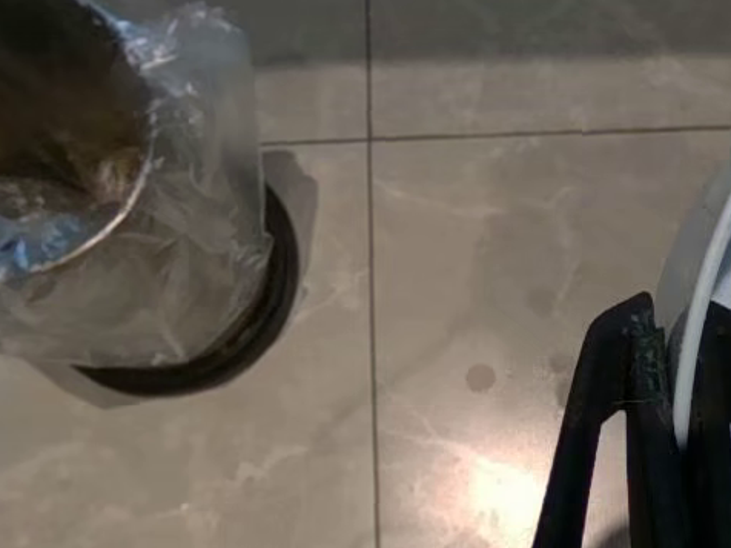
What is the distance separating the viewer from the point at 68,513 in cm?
88.0

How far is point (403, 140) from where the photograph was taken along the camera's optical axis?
92.7 centimetres

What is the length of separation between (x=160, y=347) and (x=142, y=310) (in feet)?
0.230

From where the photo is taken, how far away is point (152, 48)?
0.633 metres

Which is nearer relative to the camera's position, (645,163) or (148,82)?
(148,82)

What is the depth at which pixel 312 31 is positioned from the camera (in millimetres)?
967

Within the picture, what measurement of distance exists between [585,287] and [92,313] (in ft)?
1.323

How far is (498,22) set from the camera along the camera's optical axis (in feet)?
3.099

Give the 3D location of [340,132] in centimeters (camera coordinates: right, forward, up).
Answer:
(-1.7, 93.8, 12.5)

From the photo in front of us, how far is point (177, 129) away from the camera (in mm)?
631

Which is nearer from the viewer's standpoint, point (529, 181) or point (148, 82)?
point (148, 82)

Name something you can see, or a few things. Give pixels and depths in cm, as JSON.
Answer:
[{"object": "trash bin", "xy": [22, 161], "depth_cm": 78.1}]

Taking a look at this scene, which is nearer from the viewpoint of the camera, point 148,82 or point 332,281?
point 148,82

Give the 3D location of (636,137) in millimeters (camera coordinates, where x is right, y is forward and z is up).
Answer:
(247, 896, 126)

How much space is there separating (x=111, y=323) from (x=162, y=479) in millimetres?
219

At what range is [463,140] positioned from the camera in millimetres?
919

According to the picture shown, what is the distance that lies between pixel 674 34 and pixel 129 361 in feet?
1.829

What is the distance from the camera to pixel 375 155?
3.042 feet
